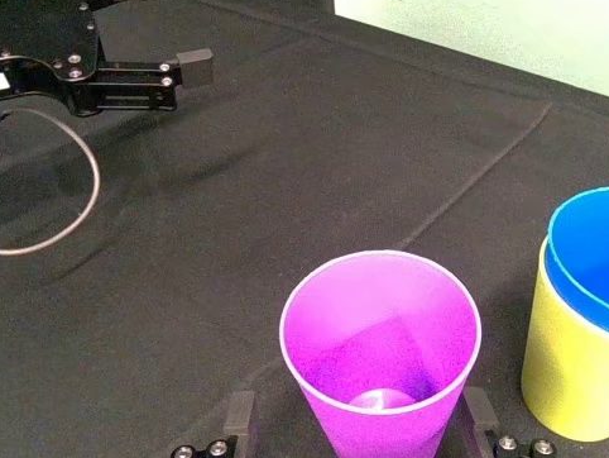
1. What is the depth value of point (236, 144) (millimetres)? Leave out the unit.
393
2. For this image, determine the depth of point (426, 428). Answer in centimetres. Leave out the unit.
16
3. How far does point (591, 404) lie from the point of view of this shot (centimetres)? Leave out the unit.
17
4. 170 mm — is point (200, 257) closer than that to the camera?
nope
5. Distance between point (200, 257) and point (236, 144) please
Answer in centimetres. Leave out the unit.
12
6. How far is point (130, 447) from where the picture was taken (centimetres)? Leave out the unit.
22
